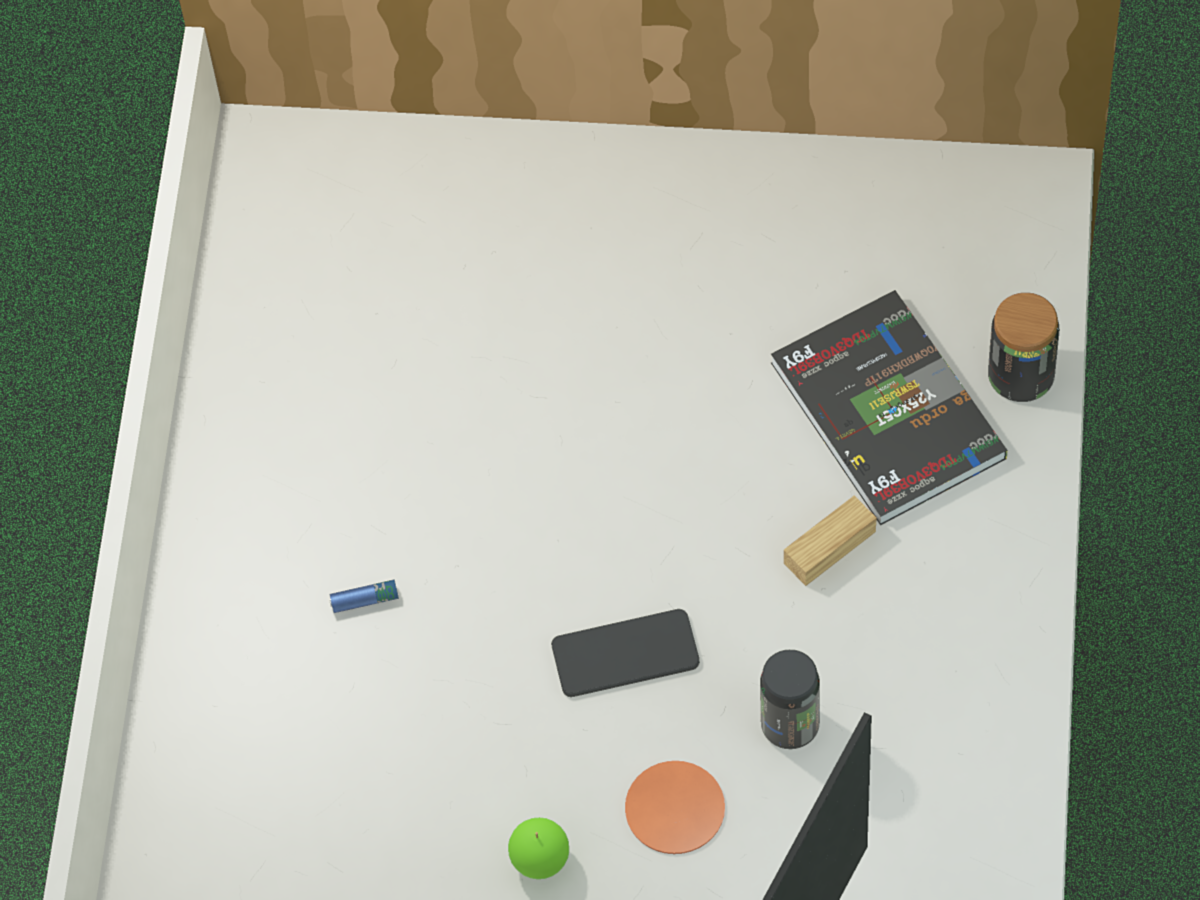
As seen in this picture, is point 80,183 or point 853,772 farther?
point 80,183

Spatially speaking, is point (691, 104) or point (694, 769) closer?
point (694, 769)

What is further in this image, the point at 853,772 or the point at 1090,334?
the point at 1090,334

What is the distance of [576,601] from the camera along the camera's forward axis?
437.0 cm

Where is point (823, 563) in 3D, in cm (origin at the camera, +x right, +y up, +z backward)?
(23.1, -11.8, -435.4)

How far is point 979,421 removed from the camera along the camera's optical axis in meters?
4.426

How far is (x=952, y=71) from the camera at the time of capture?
14.746 ft

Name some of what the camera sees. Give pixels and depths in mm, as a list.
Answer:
- book [888,407]: 4439 mm

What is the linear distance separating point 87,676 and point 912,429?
907mm

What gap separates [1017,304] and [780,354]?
267mm

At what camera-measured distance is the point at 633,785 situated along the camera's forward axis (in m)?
4.264

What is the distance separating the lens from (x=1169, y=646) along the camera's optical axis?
207.31 inches

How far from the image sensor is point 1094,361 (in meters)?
5.464

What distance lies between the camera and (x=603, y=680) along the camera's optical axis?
14.162 feet

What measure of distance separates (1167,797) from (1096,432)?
0.515 metres

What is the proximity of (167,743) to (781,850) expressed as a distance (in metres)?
0.640

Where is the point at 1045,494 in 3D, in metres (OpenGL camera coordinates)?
(0.467, -0.047, -4.405)

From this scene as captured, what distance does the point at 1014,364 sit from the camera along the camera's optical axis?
4.385m
